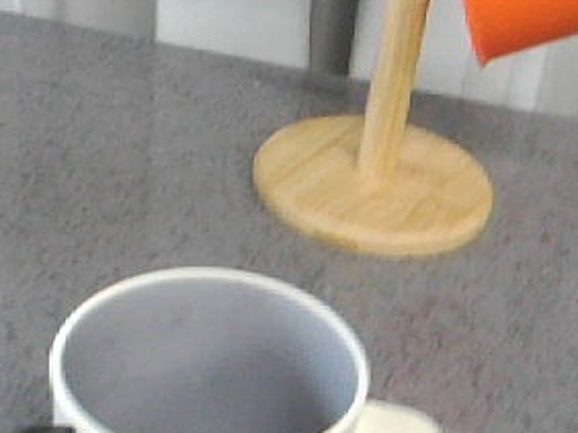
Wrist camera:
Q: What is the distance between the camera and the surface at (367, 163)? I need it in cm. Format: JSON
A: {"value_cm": 53.6}
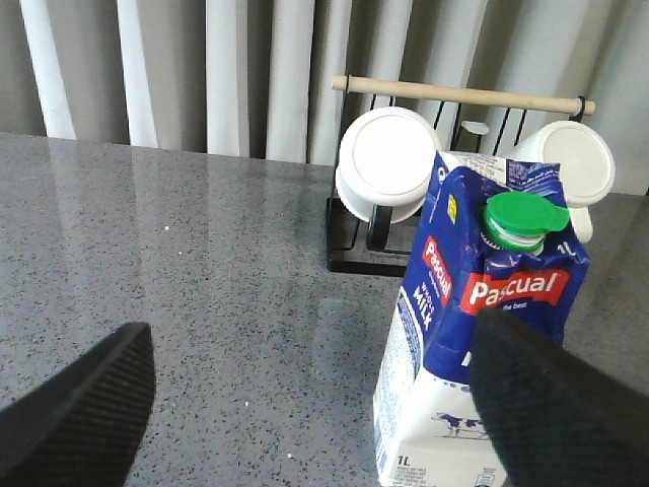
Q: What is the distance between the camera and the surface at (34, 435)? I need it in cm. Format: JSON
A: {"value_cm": 6.5}
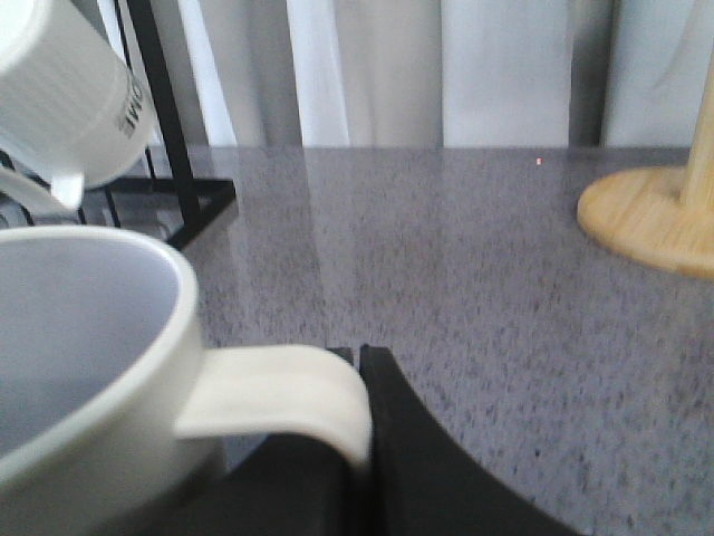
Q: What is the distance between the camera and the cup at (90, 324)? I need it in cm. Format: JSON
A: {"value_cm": 10.6}
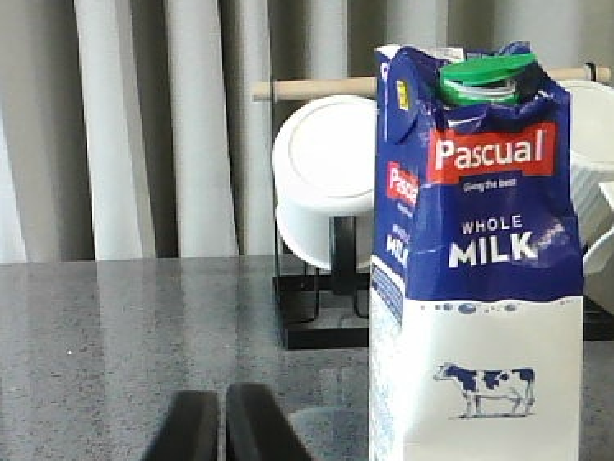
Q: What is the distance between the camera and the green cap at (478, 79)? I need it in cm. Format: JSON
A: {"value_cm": 30.4}
